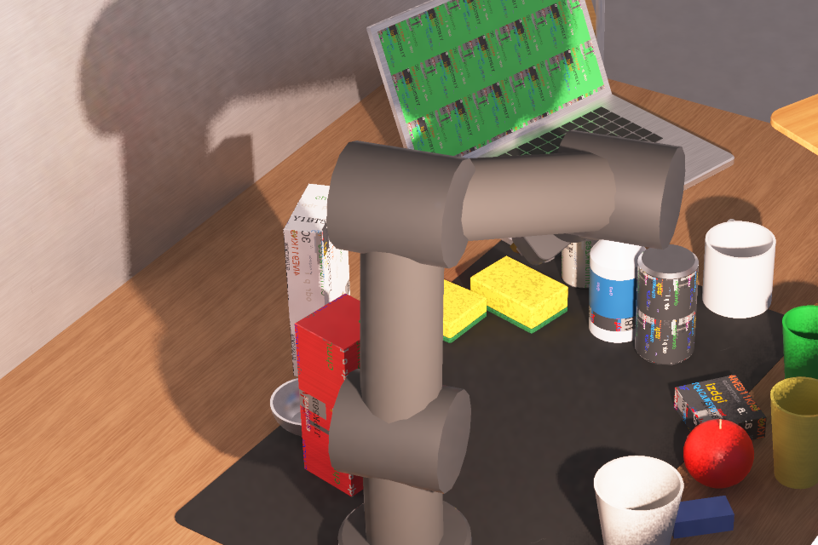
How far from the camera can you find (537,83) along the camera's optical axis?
2.905m

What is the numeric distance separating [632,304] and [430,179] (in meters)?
0.584

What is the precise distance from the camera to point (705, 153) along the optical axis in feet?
9.330

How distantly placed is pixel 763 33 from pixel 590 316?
2.630m

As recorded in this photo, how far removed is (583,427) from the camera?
2.405 m

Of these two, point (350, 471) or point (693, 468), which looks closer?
point (350, 471)

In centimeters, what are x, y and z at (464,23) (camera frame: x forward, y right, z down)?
(283.4, 7.0, -31.3)

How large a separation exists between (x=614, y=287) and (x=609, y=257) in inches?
1.39

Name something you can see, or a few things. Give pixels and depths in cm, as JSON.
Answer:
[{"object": "block", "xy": [703, 517], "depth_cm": 224.8}, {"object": "sponge", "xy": [521, 294], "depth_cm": 255.5}]

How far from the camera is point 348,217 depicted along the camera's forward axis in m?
2.001

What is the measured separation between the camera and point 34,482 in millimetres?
2356

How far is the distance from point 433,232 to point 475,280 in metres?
0.609

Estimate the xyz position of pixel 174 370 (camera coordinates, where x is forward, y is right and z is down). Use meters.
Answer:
(2.514, -0.261, 0.109)

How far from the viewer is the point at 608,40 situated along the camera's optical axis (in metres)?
5.032

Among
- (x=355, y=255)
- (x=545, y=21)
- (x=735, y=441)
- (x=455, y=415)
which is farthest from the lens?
(x=545, y=21)

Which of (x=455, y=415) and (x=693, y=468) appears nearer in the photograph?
(x=455, y=415)

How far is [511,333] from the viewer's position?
2.552m

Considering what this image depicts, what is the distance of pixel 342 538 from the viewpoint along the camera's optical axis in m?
2.213
